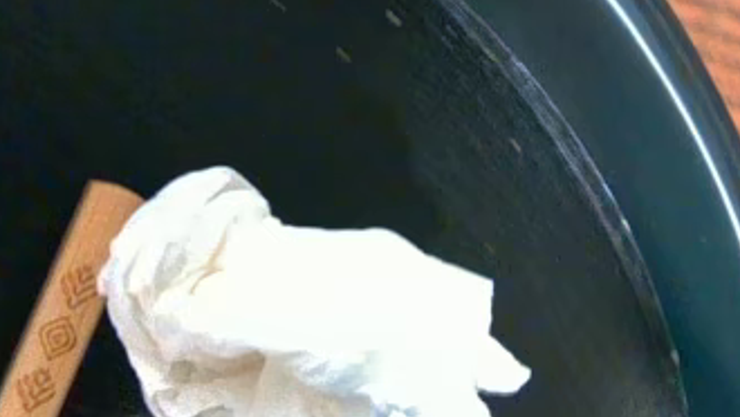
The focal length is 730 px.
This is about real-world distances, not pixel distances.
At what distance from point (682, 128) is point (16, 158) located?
0.110 m

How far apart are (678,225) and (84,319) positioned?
0.110 m

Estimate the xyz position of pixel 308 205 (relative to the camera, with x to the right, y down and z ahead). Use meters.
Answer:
(-0.010, 0.000, 0.116)

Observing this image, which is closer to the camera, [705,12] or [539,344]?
[539,344]

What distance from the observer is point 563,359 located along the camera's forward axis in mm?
145

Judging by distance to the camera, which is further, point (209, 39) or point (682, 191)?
point (682, 191)

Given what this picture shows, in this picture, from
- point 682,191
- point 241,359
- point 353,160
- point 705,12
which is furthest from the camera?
point 705,12

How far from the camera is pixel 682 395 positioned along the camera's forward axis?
0.162m

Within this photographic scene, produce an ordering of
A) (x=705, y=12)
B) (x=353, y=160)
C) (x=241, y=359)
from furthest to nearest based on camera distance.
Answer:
(x=705, y=12)
(x=353, y=160)
(x=241, y=359)

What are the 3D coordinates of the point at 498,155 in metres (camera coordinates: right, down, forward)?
(0.023, -0.009, 0.133)

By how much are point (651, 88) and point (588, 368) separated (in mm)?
57

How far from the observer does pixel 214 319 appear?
0.094 metres

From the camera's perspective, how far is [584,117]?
0.450 feet

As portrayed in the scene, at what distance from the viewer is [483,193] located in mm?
132

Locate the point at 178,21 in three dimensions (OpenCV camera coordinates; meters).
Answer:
(-0.027, -0.026, 0.104)

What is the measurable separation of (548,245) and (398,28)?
0.167 ft

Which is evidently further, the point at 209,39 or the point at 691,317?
the point at 691,317

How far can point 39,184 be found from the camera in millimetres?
96

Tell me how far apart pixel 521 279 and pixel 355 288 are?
4.9cm

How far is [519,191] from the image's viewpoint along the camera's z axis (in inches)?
5.36

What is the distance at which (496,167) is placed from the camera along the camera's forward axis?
0.437 ft

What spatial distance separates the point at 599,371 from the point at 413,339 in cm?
6.6

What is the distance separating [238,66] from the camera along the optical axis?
0.356ft
